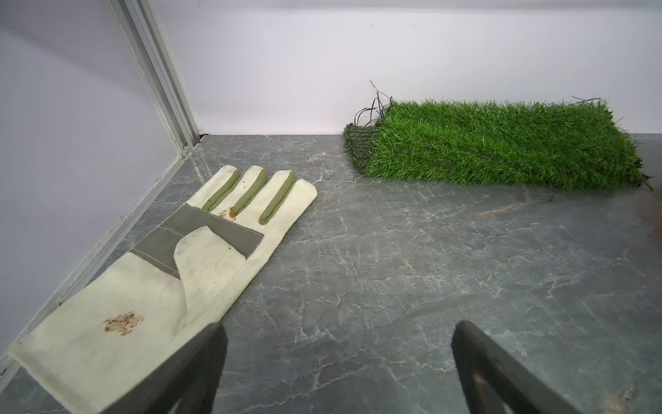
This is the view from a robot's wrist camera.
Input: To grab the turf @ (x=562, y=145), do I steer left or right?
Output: Hmm, right.
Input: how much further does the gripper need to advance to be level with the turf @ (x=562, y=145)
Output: Looks like 25.1 cm.
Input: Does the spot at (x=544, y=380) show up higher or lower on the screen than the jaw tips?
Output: The spot at (x=544, y=380) is lower in the picture.
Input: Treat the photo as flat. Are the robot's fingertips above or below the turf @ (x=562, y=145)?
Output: The robot's fingertips appear below the turf @ (x=562, y=145) in the photo.
